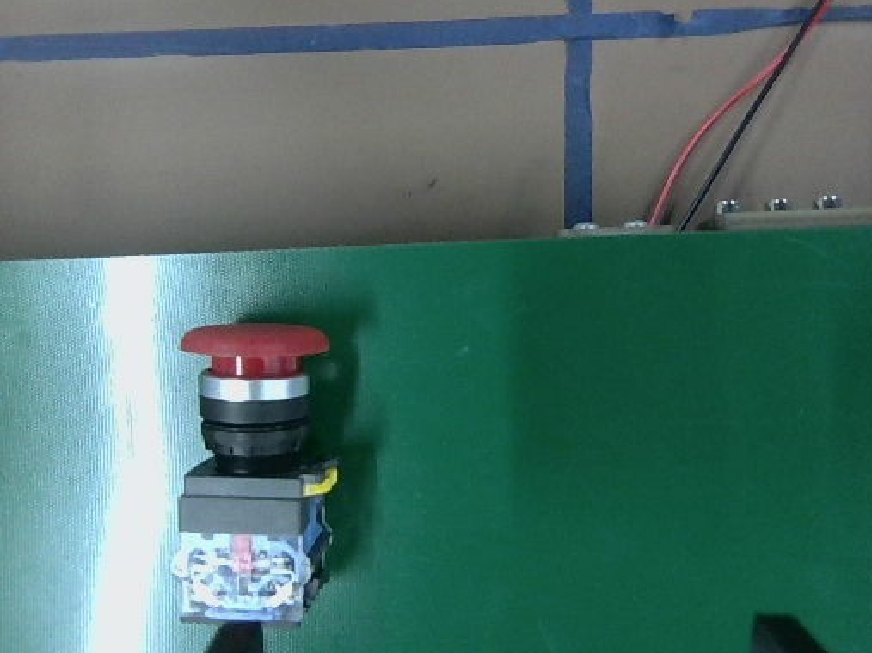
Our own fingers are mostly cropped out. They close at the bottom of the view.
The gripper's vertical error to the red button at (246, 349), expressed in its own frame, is 5.1 cm up.
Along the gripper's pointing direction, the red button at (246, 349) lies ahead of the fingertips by 6.1 cm.
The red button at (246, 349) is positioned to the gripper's left.
